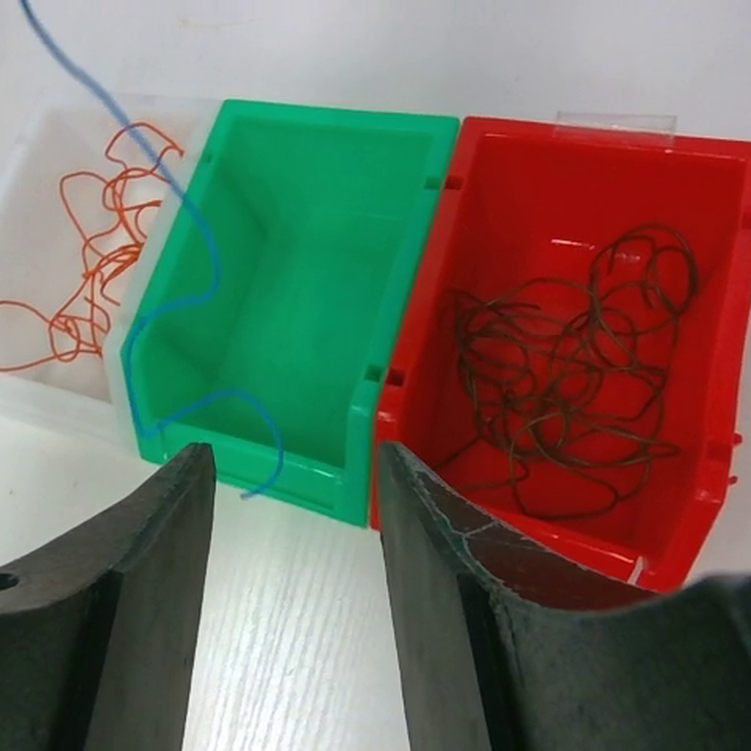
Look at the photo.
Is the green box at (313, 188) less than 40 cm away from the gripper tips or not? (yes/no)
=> Yes.
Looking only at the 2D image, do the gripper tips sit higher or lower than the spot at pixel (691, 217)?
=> Lower.
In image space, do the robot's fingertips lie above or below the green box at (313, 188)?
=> Below.
